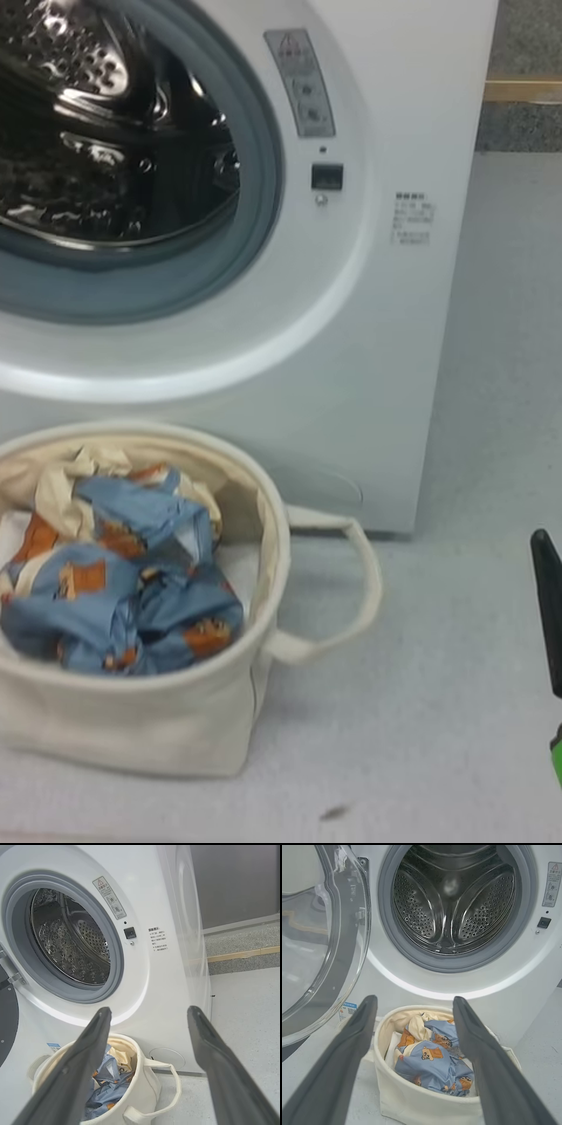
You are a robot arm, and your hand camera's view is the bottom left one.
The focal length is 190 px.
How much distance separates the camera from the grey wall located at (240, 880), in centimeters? About 105 cm
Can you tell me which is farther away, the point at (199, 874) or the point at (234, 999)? The point at (199, 874)
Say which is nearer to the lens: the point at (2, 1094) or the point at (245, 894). The point at (2, 1094)
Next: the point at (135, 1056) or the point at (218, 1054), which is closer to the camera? The point at (218, 1054)
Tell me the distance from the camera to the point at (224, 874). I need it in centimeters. About 105 cm
